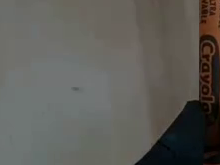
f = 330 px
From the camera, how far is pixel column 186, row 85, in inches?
6.3 inches
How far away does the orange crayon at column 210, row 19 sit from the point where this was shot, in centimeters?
9.7 centimeters
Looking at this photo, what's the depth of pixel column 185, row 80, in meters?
0.160 meters
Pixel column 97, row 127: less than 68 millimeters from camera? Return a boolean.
false
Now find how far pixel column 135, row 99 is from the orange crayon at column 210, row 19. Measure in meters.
0.074 meters
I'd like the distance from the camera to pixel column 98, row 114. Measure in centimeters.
16.6 centimeters
